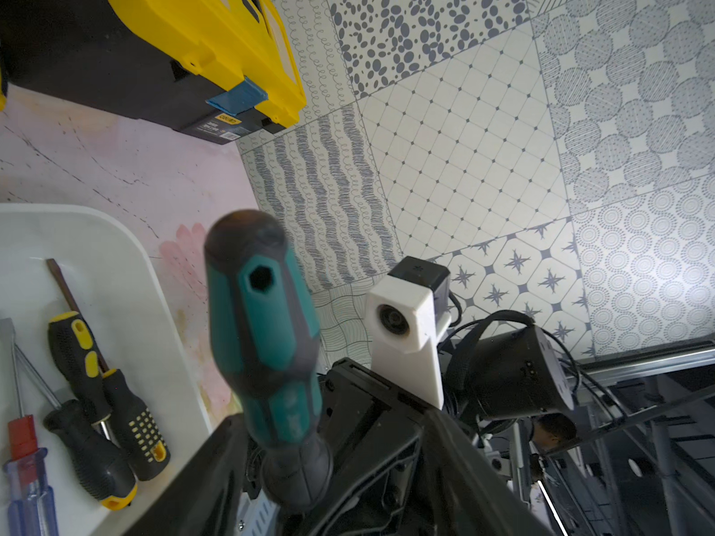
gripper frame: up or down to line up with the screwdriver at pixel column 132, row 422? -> down
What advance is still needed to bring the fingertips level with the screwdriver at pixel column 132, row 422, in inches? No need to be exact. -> 4
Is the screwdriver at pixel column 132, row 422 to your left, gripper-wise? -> yes
